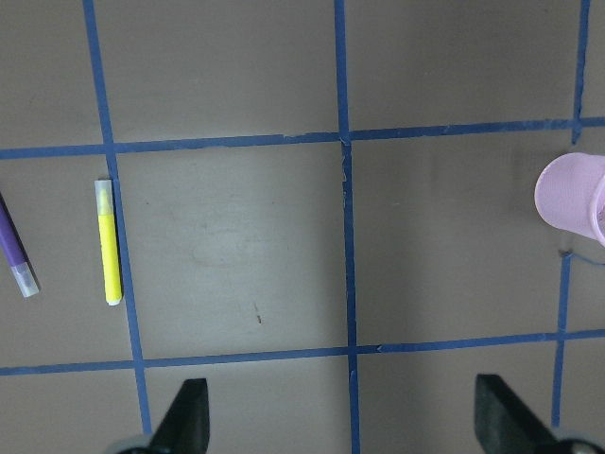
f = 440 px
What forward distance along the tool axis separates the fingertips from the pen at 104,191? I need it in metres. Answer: 0.30 m from the fingertips.
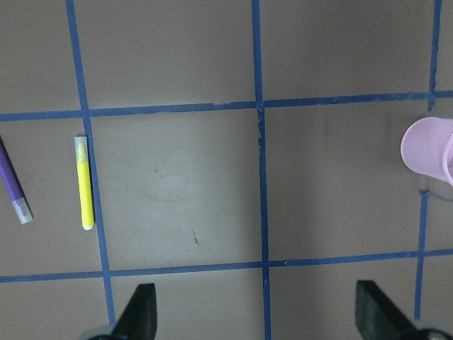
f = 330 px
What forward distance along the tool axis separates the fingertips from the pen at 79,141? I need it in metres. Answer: 0.30 m from the fingertips.
